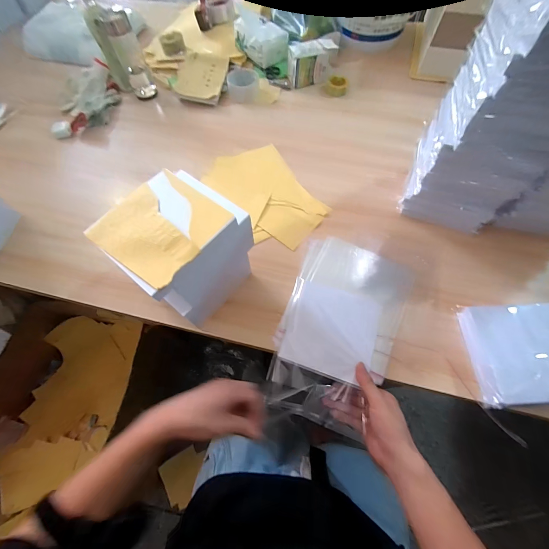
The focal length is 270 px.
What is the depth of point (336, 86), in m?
0.781
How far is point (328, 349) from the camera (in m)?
0.474
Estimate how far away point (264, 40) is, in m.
0.777
